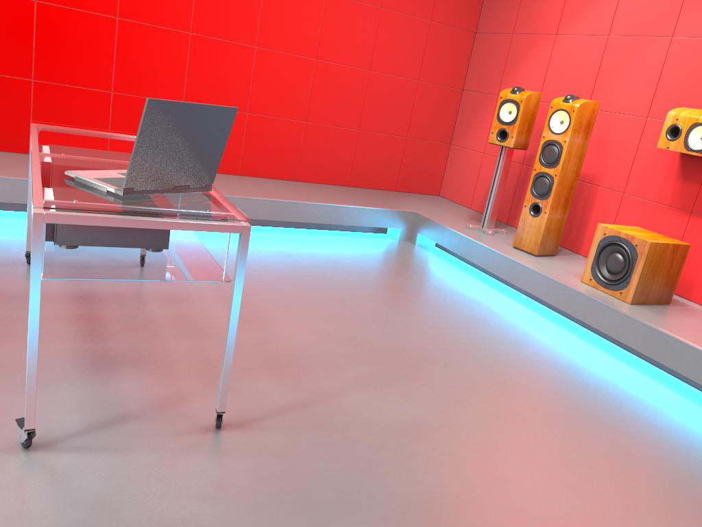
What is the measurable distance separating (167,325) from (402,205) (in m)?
2.79

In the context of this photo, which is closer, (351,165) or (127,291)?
(127,291)

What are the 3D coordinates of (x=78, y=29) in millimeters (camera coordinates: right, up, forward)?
(-1834, 1571, 4091)

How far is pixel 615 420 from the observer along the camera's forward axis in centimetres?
250

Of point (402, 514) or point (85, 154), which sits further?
point (85, 154)

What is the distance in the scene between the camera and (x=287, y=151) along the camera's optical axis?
5.04m

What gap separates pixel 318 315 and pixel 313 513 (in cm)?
143

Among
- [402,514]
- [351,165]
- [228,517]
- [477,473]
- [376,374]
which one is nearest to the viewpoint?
[228,517]

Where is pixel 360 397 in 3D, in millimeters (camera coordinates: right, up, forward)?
(35, -504, 2287)

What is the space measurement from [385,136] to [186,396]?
379 cm

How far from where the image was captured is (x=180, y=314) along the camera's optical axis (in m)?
2.71

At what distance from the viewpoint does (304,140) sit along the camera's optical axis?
507 centimetres

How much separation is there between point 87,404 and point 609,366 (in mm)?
2425

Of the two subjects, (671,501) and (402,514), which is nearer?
(402,514)

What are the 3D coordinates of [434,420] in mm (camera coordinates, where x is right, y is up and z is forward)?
(304, -575, 2221)

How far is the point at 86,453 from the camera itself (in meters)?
1.69

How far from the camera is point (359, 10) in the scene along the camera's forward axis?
194 inches

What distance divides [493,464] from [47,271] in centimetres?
149

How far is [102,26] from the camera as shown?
13.6 ft

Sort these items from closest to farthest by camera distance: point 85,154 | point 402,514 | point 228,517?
point 228,517 < point 402,514 < point 85,154

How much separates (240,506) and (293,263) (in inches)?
88.0

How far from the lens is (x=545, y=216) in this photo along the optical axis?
13.0ft

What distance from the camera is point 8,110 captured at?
407 centimetres
